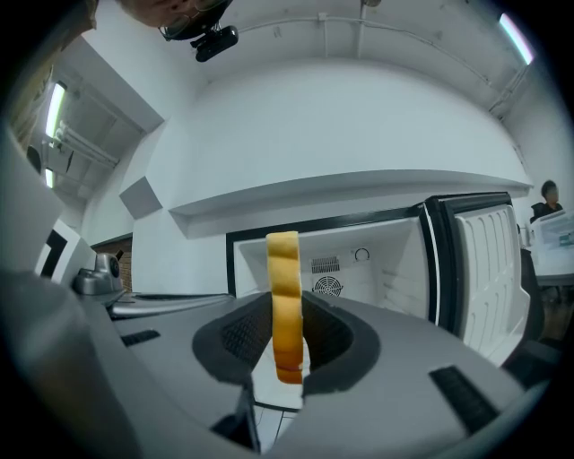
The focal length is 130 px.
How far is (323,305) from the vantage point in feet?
0.273

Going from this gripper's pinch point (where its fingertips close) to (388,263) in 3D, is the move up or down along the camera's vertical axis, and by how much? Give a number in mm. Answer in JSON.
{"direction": "down", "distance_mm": 39}

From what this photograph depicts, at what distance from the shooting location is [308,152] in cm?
53.0

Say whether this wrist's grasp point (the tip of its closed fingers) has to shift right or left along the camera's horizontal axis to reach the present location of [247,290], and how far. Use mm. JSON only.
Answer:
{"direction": "left", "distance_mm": 80}

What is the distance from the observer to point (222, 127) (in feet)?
2.196

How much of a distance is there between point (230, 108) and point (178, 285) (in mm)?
1170

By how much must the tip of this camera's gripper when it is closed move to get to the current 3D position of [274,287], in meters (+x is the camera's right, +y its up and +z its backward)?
(-0.002, 0.007, 0.005)

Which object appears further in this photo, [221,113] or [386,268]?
[221,113]

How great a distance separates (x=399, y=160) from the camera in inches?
18.06

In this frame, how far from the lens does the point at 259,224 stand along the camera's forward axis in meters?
0.657

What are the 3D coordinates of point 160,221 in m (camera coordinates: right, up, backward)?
(-0.668, 0.035, -0.561)

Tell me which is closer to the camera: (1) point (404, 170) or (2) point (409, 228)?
(2) point (409, 228)

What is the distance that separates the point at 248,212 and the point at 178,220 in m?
0.449

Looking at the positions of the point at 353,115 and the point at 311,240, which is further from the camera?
the point at 353,115

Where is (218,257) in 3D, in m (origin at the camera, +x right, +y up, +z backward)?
(-0.359, -0.154, -0.661)

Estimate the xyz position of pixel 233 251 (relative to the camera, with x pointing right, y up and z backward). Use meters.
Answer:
(-0.112, -0.048, -0.272)

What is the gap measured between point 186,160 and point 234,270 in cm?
81.5

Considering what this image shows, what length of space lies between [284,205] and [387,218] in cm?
49.4

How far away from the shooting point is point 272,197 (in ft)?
2.135

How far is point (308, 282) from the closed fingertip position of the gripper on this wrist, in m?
0.343

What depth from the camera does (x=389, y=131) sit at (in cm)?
49.6

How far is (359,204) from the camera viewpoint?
59.7cm

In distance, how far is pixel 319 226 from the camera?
23.8 centimetres

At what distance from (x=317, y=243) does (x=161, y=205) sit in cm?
81.0

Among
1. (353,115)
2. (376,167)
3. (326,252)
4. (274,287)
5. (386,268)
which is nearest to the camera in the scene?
(274,287)

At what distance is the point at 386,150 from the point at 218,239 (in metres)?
0.934

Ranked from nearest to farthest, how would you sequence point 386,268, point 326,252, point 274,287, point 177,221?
point 274,287 < point 386,268 < point 326,252 < point 177,221
